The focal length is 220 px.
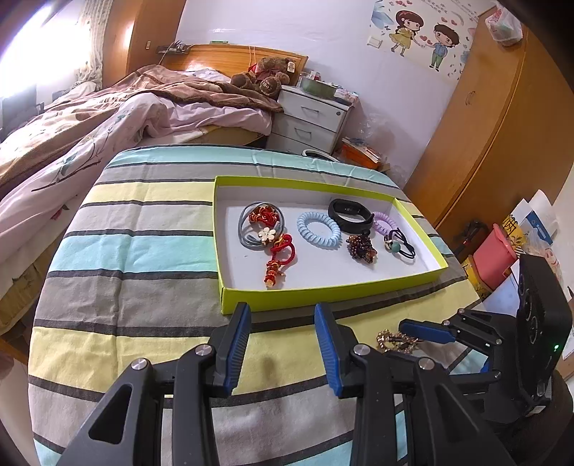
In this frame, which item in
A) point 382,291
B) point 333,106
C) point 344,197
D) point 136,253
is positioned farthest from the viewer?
point 333,106

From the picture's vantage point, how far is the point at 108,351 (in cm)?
10.5

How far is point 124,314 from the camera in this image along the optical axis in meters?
0.129

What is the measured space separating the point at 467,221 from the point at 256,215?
3.367ft

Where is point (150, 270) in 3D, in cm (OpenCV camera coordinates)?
(-11.4, 1.7, 16.2)

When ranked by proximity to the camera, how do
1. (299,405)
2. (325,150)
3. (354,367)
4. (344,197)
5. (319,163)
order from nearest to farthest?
(354,367) < (299,405) < (344,197) < (319,163) < (325,150)

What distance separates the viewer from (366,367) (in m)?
0.068

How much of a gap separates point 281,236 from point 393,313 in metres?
0.141

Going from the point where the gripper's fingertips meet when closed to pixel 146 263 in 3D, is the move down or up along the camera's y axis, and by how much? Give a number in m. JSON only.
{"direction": "up", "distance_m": 0.024}

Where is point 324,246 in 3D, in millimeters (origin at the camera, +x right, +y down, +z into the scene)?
(42, -5, 236)

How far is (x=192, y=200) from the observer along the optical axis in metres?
0.238

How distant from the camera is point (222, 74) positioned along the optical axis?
1.312 m

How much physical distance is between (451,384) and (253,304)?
134 mm

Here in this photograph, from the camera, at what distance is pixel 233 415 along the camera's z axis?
0.110 meters

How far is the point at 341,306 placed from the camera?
194mm

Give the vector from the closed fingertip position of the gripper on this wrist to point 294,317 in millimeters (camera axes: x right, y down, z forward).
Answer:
(8, 19, 44)

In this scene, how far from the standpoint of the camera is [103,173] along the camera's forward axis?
23.1 cm

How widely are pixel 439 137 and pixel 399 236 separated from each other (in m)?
1.346

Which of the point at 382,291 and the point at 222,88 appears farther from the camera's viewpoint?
the point at 222,88

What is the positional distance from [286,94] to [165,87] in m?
0.664

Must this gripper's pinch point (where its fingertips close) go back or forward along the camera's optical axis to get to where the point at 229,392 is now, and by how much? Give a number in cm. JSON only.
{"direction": "back", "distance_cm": 6.5}

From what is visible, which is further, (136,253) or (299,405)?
(136,253)

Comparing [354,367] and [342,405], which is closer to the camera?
[354,367]

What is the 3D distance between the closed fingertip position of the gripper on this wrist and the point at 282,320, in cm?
4.4

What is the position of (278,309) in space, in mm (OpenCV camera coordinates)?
(-5, 47, 172)

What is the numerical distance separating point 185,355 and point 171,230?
6.32 inches

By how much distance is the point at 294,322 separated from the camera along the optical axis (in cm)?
17.1
